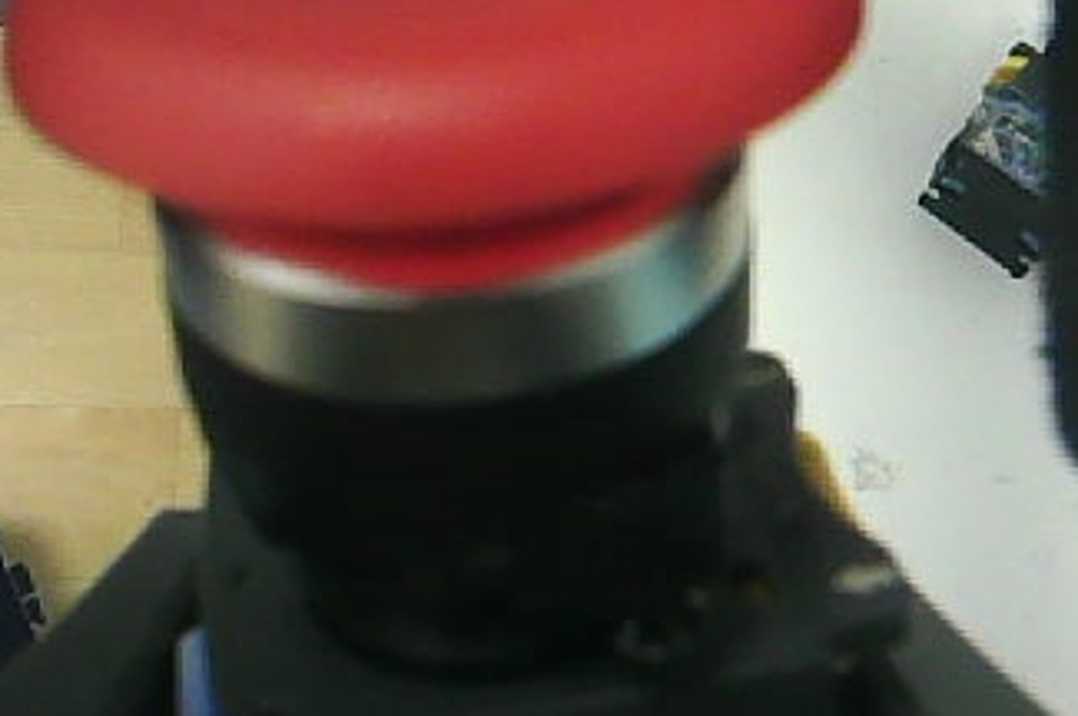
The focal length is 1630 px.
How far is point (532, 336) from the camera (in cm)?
7.5
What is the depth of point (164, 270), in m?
0.082
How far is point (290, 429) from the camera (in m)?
0.078
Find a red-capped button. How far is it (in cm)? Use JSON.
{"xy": [399, 41], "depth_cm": 6.8}
